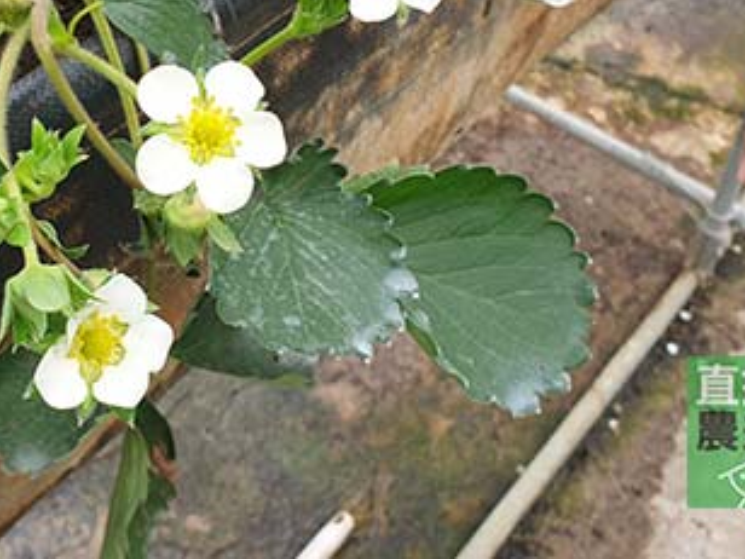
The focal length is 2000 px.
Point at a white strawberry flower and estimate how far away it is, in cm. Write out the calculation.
Position in the image: (206, 134)
Edges: (153, 68), (252, 189)
Span in pixels = √((252 − 153)² + (189 − 68)²) = 156 px
Real span ≈ 3.1 cm
Distance from the camera = focal length × real span / span in pixels = 2000 × 3.1 / 156 = 39.7 cm
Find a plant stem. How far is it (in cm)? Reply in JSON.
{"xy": [49, 52], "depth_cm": 42.9}
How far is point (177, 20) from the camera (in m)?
0.419
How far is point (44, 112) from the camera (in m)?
0.435
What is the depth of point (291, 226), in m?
0.419
